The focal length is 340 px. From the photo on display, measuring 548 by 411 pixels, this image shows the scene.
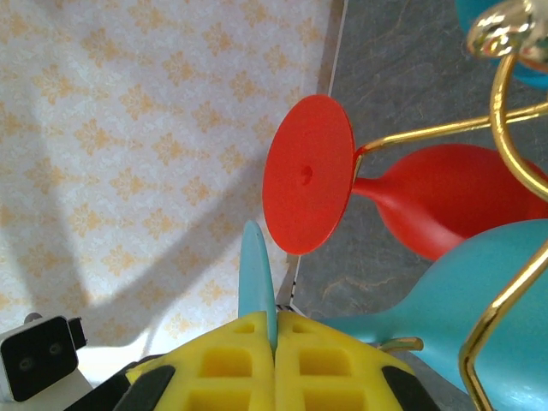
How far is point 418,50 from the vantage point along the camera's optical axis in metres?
0.481

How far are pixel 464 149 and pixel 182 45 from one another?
0.549 meters

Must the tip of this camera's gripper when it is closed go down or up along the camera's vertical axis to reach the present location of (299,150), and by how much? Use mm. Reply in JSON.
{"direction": "up", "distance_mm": 61}

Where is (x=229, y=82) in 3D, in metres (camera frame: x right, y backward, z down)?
(-0.091, -0.640, -0.230)

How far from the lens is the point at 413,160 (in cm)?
18.4

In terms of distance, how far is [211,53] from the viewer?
614 mm

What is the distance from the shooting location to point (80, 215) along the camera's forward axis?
1.854ft

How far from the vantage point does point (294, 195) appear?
16.4cm

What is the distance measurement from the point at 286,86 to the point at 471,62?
0.369 meters

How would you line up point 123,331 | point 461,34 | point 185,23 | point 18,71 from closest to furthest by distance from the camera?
point 461,34
point 18,71
point 185,23
point 123,331

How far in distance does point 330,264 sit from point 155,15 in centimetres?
52.8

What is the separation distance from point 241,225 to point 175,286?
180 millimetres

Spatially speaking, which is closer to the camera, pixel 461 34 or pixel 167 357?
pixel 167 357

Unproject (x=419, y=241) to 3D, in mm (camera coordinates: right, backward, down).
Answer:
(83, -196, 22)

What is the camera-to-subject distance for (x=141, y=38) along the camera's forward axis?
55.6cm

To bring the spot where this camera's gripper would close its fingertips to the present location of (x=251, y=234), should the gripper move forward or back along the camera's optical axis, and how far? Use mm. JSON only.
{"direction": "forward", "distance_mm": 22}

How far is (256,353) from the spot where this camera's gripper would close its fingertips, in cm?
2.5

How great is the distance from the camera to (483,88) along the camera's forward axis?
394mm

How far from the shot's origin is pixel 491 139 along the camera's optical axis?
0.380m

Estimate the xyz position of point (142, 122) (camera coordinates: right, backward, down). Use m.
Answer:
(-0.236, -0.582, -0.141)

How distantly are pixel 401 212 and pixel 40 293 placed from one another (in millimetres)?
618

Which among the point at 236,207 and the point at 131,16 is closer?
the point at 131,16

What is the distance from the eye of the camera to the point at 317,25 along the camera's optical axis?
0.701 metres

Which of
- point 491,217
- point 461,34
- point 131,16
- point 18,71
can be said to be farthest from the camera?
point 131,16

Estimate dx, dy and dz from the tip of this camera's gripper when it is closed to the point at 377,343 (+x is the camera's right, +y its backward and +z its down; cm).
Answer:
(3.4, -2.2, 1.4)

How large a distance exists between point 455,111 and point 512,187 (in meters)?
0.291

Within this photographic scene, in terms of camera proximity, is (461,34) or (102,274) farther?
(102,274)
